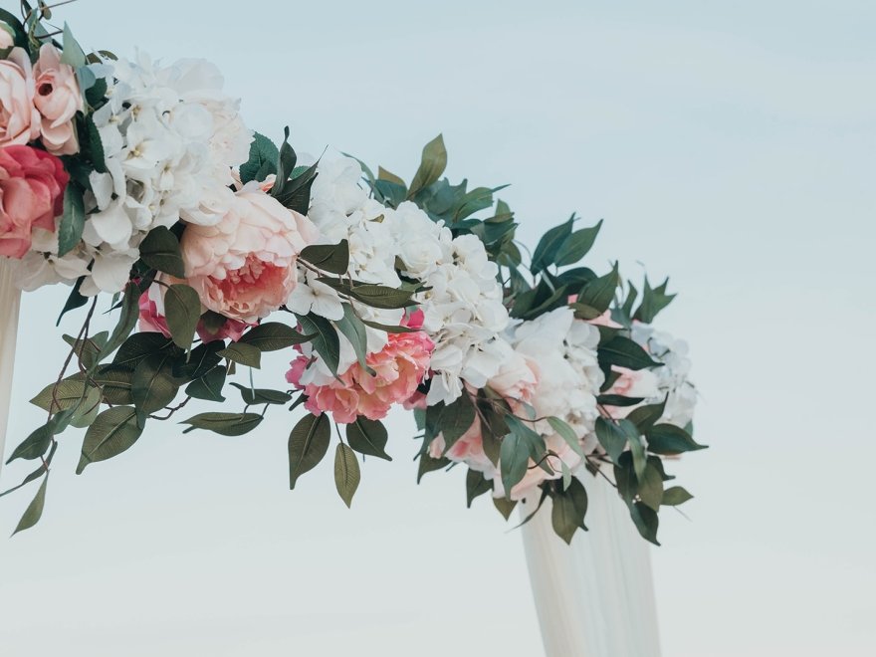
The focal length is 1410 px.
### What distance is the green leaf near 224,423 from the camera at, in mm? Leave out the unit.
1031

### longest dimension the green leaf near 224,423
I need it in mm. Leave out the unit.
59

